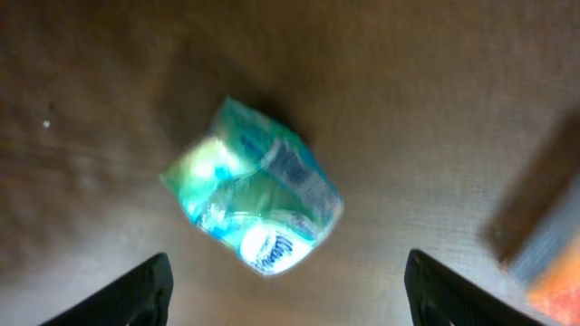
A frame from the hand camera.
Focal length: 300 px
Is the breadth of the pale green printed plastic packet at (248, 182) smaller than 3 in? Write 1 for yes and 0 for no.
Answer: 1
